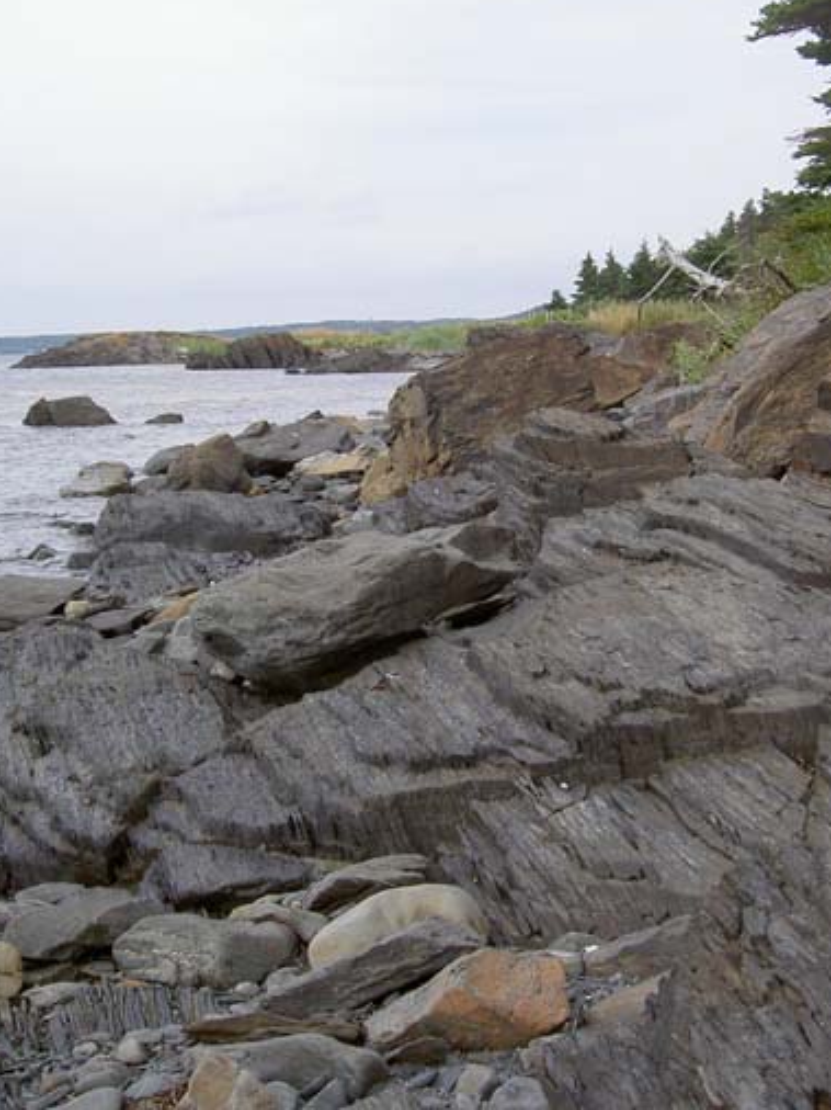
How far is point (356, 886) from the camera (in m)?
5.372
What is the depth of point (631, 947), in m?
4.704
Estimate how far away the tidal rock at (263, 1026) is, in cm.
455.4
